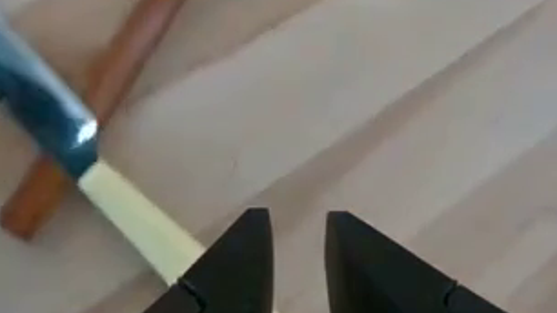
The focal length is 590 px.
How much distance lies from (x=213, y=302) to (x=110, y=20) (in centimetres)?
12.7

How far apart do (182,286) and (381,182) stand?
14.7 centimetres

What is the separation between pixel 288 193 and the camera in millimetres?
200

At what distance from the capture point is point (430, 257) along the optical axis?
0.223m

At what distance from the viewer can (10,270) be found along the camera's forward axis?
171mm

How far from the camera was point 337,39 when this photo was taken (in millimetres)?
201

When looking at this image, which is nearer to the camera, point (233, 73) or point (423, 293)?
point (423, 293)

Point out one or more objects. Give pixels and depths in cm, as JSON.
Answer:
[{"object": "knife", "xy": [6, 88], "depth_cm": 15.7}]

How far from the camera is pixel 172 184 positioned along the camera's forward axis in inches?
7.32

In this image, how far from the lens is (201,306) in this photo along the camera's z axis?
6.9cm

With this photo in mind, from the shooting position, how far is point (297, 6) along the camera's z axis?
195mm

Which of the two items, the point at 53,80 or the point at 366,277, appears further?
the point at 53,80

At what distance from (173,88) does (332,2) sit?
62 millimetres

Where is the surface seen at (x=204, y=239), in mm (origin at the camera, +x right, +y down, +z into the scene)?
(-24, 27, 192)

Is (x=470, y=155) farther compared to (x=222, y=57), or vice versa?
(x=470, y=155)

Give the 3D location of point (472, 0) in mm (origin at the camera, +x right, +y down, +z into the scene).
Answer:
(71, -58, 219)

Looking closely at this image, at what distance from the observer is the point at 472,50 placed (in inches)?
8.71

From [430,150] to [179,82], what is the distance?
9.6 cm
